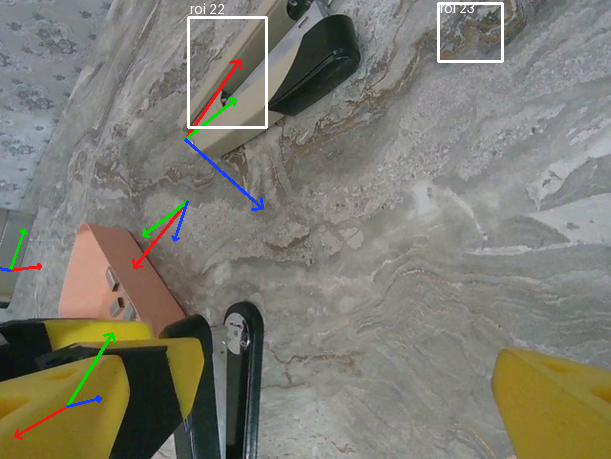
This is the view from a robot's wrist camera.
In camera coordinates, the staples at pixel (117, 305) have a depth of 39.8 centimetres.
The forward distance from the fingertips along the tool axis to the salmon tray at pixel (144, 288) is 20.1 centimetres.
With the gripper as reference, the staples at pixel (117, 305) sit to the left.
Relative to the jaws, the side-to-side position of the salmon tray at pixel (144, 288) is 14.1 centimetres to the left.
